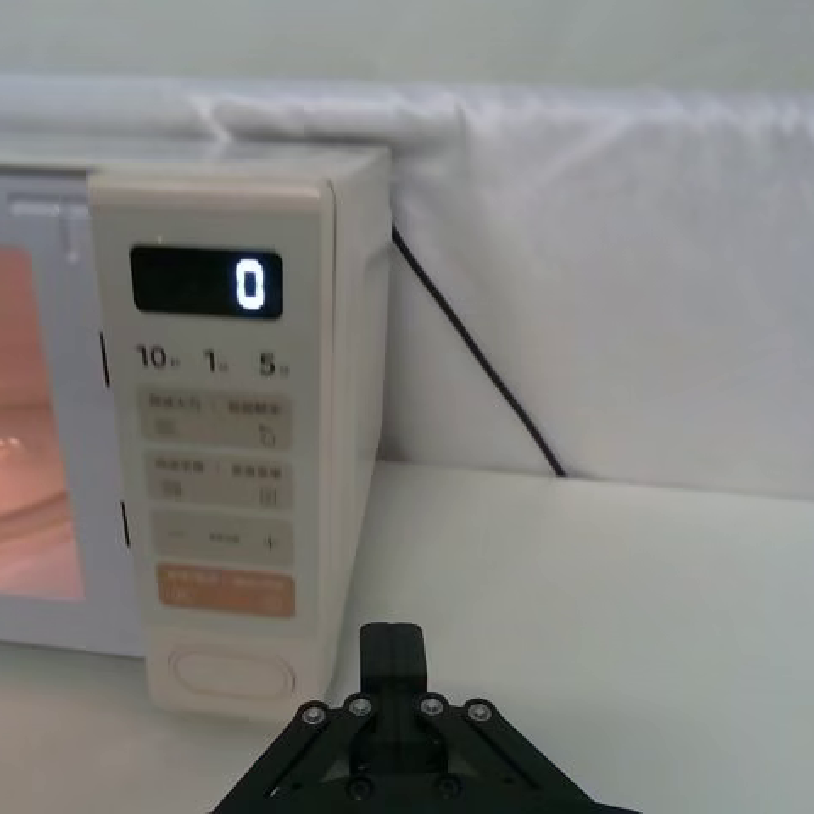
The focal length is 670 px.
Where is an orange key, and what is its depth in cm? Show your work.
Position in the image: (226, 590)
Edge pixels: (158, 584), (293, 596)
Size in pixels = √((293 - 158)² + (596 - 584)²) = 136 px
Real size ≈ 5.8 cm
Distance from the camera = focal length × real size / size in pixels = 670 × 5.8 / 136 = 28.6 cm
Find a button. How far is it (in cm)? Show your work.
Position in the image: (223, 669)
Edge pixels: (169, 667), (295, 679)
Size in pixels = √((295 - 169)² + (679 - 667)²) = 127 px
Real size ≈ 5.8 cm
Distance from the camera = focal length × real size / size in pixels = 670 × 5.8 / 127 = 30.6 cm
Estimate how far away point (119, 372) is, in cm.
24.4
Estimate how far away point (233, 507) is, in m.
0.262
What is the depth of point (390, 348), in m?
0.539
